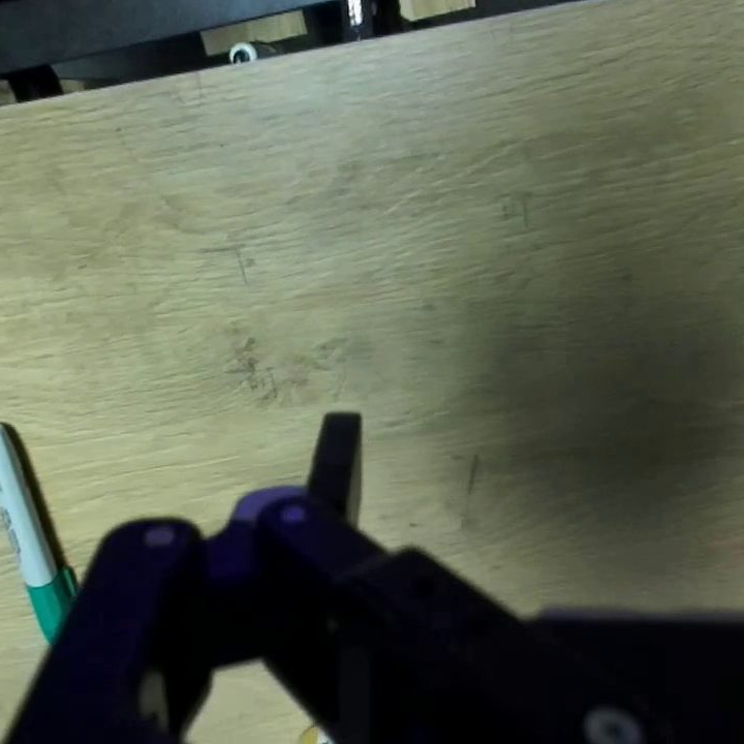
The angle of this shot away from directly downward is 23°.
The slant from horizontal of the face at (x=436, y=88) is 0°.
